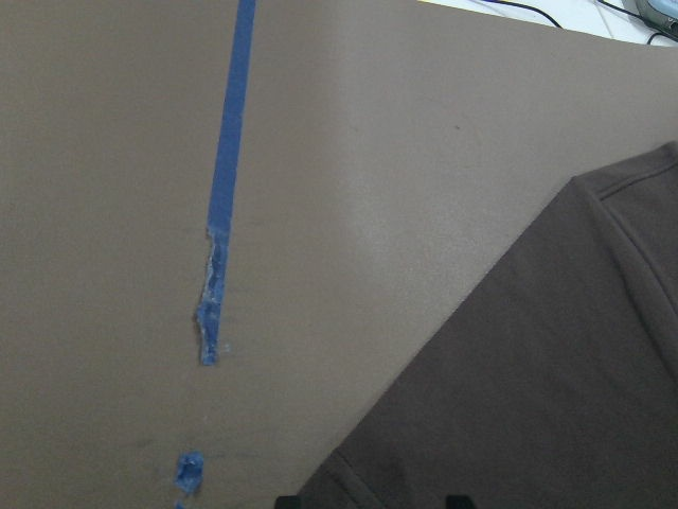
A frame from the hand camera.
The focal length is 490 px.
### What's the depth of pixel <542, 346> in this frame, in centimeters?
21.4 cm, roughly.

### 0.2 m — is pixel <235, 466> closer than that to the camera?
yes

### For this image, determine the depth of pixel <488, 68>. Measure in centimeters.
Depth: 31.3 cm.

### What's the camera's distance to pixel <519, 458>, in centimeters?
18.7 cm, roughly.

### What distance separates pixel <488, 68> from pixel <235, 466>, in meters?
Estimated: 0.272 m.

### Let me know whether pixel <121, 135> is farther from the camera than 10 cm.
yes

